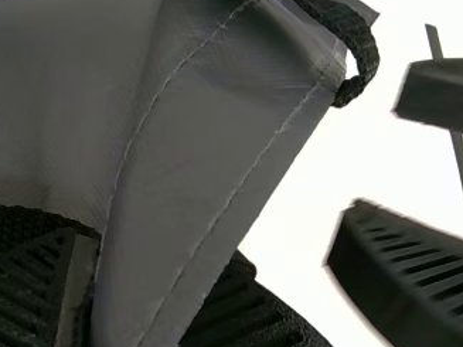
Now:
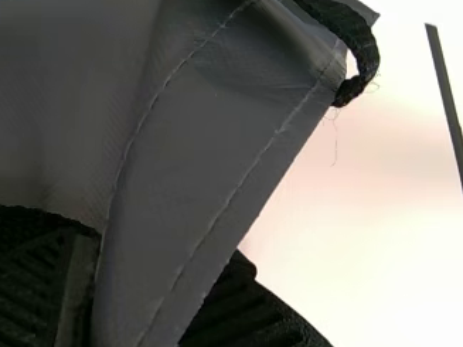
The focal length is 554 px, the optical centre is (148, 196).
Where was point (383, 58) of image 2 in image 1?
[381, 59]
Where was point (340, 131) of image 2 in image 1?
[339, 131]
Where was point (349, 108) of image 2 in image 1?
[348, 108]
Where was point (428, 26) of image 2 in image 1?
[428, 26]
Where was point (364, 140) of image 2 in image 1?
[364, 140]
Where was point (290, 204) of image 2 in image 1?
[290, 203]
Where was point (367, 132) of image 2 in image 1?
[367, 131]
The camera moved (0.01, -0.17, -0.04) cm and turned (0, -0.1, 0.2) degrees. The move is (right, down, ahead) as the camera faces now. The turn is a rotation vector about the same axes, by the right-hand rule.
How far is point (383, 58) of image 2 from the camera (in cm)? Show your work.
Match in image 1: (381, 59)
Lens distortion: small
Corrected for the turn = (381, 59) rotated by (0, 0.1, -0.2) degrees = (382, 58)
Parallax in x = 382 - 383 = -1 px, too small to triangulate
Depth ≈ 53.4 cm
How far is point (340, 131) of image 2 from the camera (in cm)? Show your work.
Match in image 1: (339, 131)
Lens distortion: small
Corrected for the turn = (339, 131) rotated by (0, 0.1, -0.2) degrees = (340, 130)
Parallax in y = 130 - 131 = -1 px, too small to triangulate
Depth ≈ 48.6 cm
